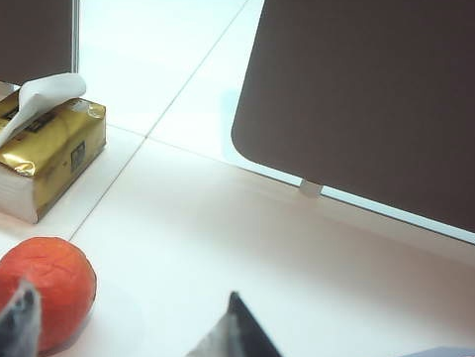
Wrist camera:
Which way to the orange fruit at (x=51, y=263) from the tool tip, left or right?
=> Left, as far as I can tell.
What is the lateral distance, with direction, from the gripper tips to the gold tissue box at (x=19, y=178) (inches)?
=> Close to 5.0 in left.
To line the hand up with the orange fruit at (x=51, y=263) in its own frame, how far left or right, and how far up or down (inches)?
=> Shift 2.8 in left and 5.5 in down.
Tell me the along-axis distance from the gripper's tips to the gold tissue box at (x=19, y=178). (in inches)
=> Approximately 10.0 in.
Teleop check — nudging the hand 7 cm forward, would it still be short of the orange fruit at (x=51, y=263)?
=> yes
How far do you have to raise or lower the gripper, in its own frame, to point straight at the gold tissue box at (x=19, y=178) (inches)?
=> The gripper should go 5.8 in down.
